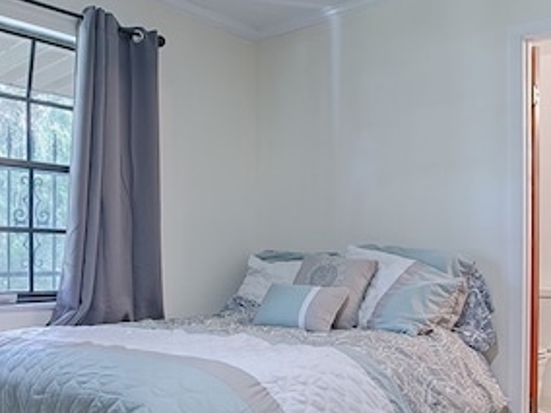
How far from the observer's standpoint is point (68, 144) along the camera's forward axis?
330 cm

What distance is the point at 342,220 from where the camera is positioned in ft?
12.3

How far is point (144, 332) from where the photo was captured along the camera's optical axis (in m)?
2.56

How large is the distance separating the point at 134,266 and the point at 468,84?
6.27 feet

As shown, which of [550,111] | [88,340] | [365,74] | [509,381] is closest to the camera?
[88,340]

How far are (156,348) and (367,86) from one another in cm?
215

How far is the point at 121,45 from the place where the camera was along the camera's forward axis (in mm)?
3356

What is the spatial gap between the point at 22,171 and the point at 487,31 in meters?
2.36

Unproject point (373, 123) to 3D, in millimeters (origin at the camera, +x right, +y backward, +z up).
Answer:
(535, -3688, 442)

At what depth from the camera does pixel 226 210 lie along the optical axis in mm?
3955

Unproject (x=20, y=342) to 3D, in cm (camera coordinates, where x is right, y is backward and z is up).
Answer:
(-97, -234, -52)

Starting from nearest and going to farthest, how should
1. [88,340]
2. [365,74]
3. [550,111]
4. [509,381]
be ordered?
[88,340] < [509,381] < [365,74] < [550,111]

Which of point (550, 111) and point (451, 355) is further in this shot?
point (550, 111)

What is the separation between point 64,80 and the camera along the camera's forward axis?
328 cm

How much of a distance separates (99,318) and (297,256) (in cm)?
117

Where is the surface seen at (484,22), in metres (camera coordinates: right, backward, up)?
(1.01, -3.35, 0.88)

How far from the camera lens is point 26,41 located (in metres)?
3.14

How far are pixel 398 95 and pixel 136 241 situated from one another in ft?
5.26

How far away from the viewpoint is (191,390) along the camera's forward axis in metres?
1.67

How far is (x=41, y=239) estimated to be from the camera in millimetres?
3116

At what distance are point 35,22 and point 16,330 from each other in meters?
1.43

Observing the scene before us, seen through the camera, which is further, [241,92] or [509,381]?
[241,92]

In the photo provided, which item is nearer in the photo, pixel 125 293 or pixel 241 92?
pixel 125 293
